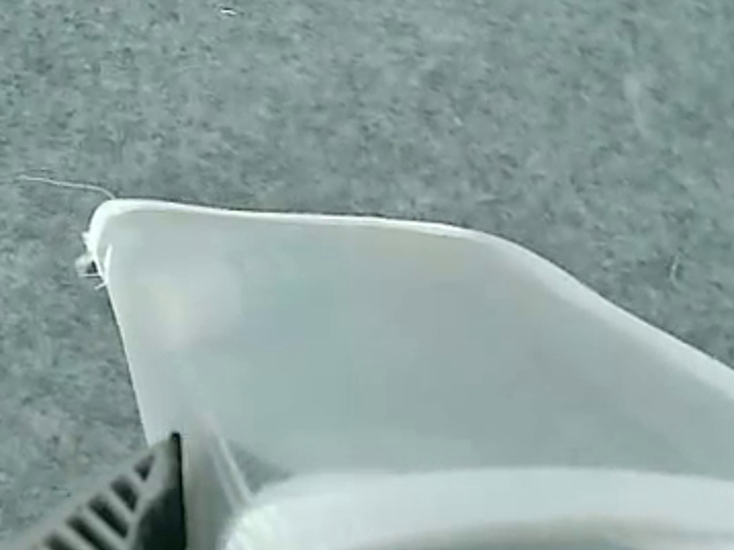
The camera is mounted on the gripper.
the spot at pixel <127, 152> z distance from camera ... 0.336m
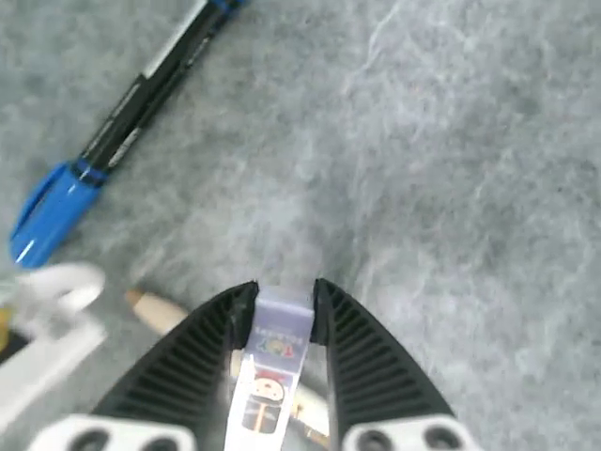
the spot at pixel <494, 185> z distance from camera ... 0.143m
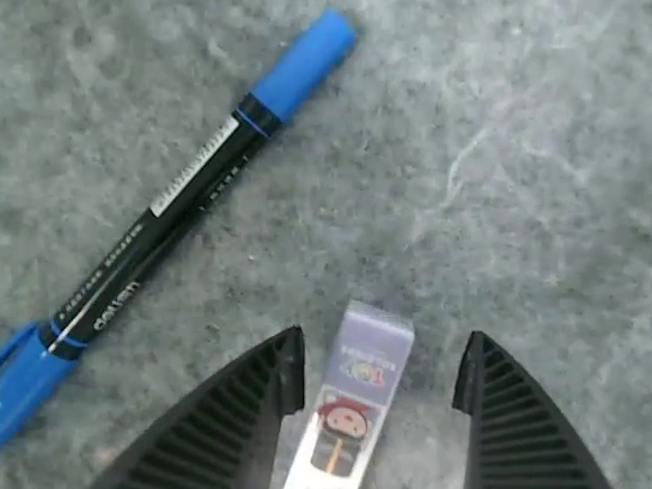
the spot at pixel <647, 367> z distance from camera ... 0.126m
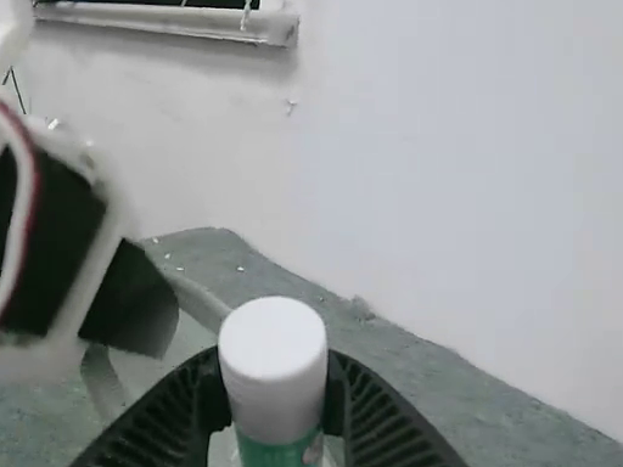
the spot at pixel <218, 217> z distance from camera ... 0.679m
